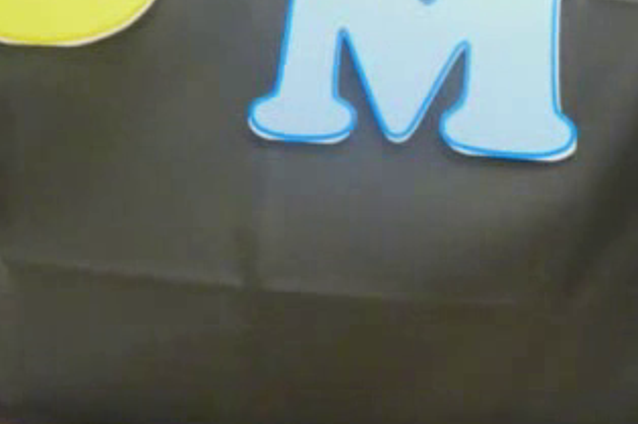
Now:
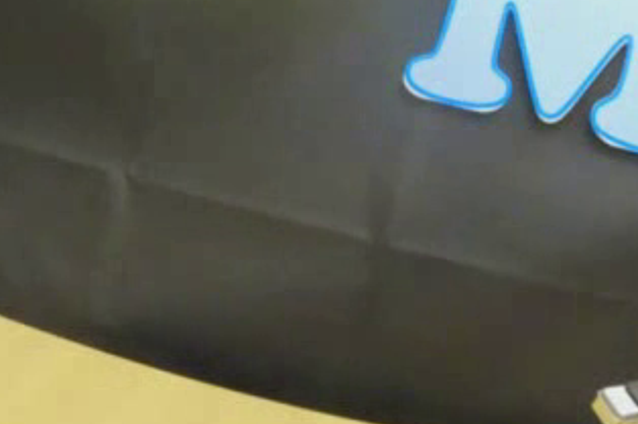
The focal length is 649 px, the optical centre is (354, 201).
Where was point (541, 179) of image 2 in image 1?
[402, 199]
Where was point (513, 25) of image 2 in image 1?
[348, 50]
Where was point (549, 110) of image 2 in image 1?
[397, 129]
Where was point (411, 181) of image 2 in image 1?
[272, 221]
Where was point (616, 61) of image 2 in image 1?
[457, 69]
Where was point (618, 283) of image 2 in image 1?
[502, 288]
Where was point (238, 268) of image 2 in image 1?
[125, 331]
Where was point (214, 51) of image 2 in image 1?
[62, 121]
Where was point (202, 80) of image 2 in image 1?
[55, 151]
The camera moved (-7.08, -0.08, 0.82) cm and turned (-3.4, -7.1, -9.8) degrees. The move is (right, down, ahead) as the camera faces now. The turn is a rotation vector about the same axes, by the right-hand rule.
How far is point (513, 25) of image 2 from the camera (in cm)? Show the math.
In image 1: (348, 50)
Lens distortion: too large to triangulate
Depth ≈ 77.4 cm
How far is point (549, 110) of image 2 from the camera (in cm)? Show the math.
In image 1: (397, 129)
Lens distortion: too large to triangulate
Depth ≈ 77.9 cm
